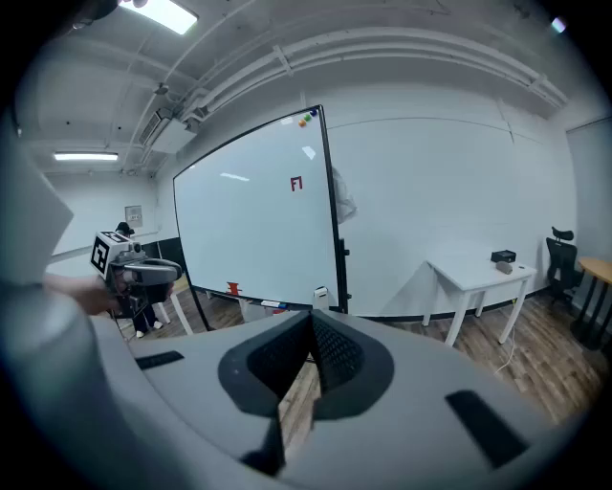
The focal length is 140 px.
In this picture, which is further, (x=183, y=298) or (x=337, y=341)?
(x=183, y=298)

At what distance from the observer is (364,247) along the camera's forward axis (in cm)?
139.5

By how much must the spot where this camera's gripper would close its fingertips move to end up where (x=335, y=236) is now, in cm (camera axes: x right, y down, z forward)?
(11.4, -7.5, 45.5)

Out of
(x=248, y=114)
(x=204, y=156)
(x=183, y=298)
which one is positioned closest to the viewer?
(x=204, y=156)

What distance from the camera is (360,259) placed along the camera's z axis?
4.687 ft

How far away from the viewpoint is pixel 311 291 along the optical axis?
0.643m

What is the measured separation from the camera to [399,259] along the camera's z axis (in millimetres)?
1306

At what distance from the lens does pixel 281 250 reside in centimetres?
65.0

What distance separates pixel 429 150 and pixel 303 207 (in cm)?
146.3

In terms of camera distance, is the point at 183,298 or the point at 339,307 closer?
the point at 339,307

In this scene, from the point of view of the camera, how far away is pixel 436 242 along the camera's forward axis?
114.6cm

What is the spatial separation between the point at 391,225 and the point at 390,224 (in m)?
0.013

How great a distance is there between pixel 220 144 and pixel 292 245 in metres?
2.241

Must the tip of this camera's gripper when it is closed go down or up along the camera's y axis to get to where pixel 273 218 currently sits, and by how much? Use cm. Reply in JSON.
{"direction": "up", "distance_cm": 16.0}

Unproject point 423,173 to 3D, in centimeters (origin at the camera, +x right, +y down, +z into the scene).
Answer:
(109.1, -65.2, 107.6)

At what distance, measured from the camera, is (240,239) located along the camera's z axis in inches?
28.22

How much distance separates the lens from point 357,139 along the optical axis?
3.966 feet

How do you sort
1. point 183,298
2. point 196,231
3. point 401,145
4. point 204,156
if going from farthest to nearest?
point 183,298 → point 401,145 → point 196,231 → point 204,156

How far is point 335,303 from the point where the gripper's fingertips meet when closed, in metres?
0.574

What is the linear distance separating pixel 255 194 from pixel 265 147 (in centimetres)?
22.4

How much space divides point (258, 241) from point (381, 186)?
1.215 m

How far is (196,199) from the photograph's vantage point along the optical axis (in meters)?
0.788

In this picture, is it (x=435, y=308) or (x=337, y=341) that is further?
(x=435, y=308)

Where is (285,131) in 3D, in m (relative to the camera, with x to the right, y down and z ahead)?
(-0.099, -0.485, 0.536)

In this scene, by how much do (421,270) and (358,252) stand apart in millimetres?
698

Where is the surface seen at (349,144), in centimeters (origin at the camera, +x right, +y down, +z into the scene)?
(41.1, -97.9, 124.3)

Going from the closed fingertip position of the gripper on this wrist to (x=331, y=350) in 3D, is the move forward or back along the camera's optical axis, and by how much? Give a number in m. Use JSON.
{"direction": "back", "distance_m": 0.028}
